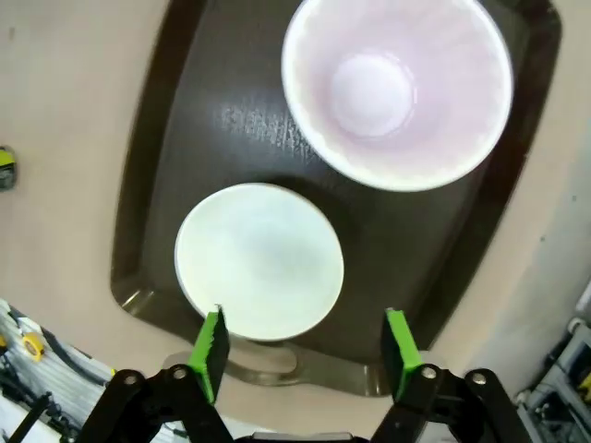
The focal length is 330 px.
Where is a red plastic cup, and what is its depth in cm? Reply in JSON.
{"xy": [397, 92], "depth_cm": 21.7}
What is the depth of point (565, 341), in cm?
129.5
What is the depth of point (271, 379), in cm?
28.0
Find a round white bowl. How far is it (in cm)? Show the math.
Location: (259, 261)
Endpoints: (188, 215), (332, 307)
Size in pixels = sqrt((332 - 188)^2 + (307 - 215)^2) = 171 px
Real size: about 11.5 cm
Depth = focal length * real size / size in pixels = 330 * 11.5 / 171 = 22.2 cm
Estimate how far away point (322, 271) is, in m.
0.220
